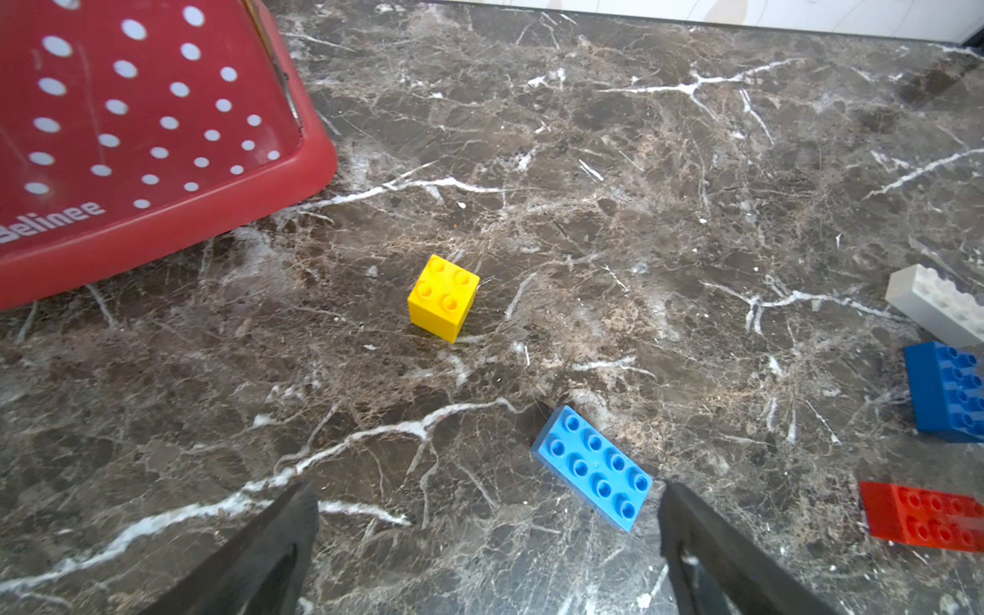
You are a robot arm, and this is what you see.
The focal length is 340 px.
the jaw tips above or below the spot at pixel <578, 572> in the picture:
Above
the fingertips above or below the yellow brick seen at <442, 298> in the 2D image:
Below
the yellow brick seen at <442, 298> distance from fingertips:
0.118 m
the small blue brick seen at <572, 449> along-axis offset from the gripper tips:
0.079 m
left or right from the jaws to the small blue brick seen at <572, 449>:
Right
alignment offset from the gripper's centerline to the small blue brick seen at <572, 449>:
0.049 m to the right, 0.068 m down
